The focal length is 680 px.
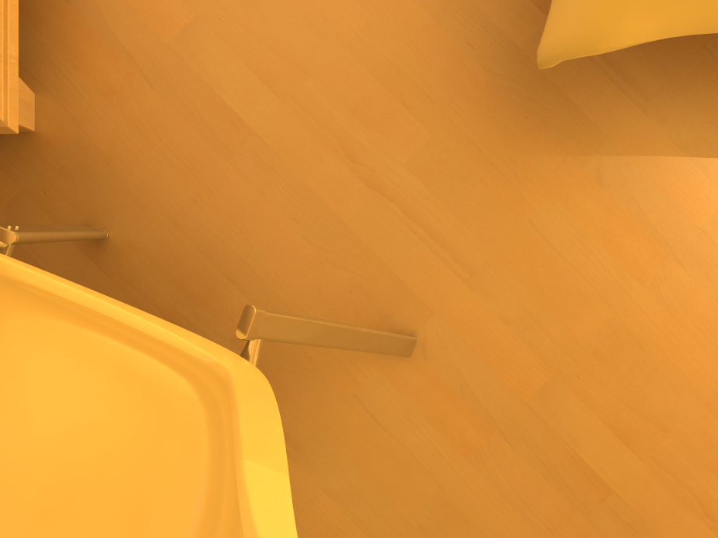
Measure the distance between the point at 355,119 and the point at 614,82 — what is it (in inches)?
16.2

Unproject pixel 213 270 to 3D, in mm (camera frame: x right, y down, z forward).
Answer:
(-230, 2, 1075)

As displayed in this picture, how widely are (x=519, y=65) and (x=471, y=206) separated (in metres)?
0.23

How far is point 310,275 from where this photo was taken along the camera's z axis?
108 centimetres

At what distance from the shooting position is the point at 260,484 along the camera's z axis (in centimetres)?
42

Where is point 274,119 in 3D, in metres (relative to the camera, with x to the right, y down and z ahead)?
(-0.13, -0.24, 1.07)

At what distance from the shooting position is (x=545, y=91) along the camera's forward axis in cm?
108

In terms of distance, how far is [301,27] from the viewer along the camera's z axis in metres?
1.07

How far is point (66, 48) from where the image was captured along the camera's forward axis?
107cm

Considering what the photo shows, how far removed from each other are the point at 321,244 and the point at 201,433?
18.5 inches

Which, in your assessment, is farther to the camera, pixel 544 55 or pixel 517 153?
pixel 517 153

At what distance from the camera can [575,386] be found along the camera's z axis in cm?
109

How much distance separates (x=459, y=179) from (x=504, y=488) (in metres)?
0.49

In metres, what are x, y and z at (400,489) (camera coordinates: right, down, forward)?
(0.07, 0.35, 1.08)

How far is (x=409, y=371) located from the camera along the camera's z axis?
108cm

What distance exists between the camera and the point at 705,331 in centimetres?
109

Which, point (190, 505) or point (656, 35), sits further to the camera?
point (656, 35)

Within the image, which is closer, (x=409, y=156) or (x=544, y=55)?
(x=544, y=55)

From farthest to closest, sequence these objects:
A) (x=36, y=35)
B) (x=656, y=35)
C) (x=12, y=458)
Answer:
(x=36, y=35) → (x=656, y=35) → (x=12, y=458)

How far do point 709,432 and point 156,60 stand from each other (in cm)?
105

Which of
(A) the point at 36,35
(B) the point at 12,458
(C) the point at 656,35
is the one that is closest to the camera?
(B) the point at 12,458

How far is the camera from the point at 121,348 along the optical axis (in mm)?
651

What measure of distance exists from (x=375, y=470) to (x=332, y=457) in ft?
0.23
